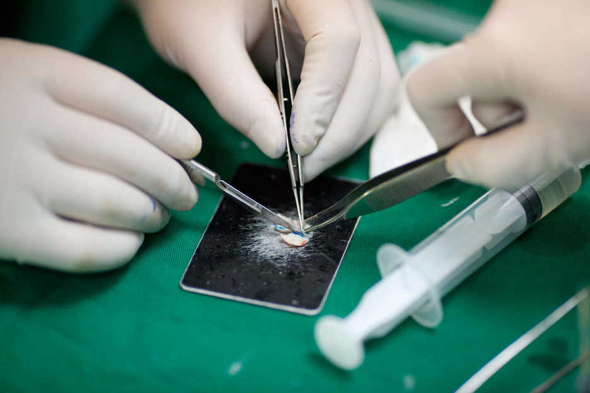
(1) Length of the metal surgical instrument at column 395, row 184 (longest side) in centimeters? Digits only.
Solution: 11.8
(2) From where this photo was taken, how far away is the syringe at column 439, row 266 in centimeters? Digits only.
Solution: 38.6
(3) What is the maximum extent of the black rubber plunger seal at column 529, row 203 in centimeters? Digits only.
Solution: 1.8
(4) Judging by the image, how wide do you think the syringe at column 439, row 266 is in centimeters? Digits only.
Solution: 2.7
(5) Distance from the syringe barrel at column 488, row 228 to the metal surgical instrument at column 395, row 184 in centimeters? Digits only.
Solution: 5.4
